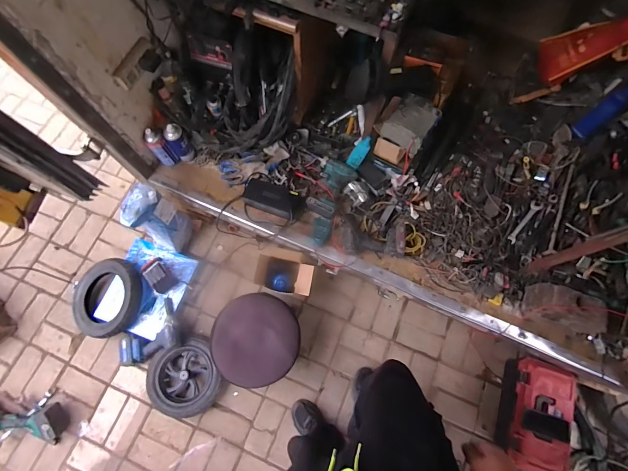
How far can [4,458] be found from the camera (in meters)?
1.192

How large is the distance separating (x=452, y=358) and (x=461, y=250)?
0.503 meters

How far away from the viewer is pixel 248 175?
118.8 cm

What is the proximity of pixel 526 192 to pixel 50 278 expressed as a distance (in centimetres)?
194.9

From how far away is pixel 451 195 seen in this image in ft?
3.769

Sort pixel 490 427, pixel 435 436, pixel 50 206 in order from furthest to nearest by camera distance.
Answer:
pixel 50 206, pixel 490 427, pixel 435 436

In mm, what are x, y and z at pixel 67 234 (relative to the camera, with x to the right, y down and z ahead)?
(-1111, -4, 1446)

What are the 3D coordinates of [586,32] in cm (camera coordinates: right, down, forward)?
(94.1, -70.2, 110.8)

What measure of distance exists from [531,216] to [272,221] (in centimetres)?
89.4

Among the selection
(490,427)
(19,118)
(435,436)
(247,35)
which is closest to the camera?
(435,436)

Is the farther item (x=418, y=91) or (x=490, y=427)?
(x=490, y=427)

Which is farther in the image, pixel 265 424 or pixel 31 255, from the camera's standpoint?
pixel 31 255

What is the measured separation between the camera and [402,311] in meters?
1.352

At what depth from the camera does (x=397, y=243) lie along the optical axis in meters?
1.045

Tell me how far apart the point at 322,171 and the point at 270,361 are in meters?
0.699

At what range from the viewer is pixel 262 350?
3.674 ft

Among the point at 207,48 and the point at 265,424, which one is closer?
the point at 207,48

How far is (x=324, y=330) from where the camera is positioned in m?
1.346

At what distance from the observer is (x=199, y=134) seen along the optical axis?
3.788 feet

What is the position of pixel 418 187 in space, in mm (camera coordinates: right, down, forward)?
(376, -173, 1147)

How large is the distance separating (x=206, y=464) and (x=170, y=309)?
59.3cm

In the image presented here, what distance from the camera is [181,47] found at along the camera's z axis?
1042 mm

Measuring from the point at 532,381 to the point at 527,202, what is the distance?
2.046 ft
